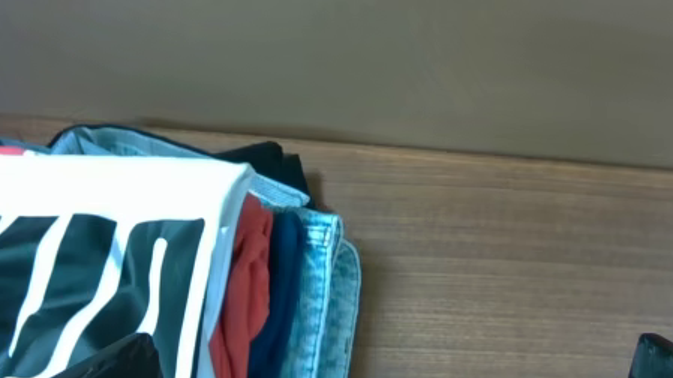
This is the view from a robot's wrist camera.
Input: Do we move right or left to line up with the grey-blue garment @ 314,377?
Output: left
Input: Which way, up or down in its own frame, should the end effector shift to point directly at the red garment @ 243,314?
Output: down
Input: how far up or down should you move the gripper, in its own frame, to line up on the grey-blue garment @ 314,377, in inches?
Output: 6.3 down
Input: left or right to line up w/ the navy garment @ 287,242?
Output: left
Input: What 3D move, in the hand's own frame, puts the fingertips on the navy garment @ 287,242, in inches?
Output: 2.7 left / 3.6 down / 7.3 forward
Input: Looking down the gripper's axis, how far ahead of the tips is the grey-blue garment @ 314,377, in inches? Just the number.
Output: 5.5
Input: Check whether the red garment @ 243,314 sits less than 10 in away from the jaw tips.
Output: Yes.
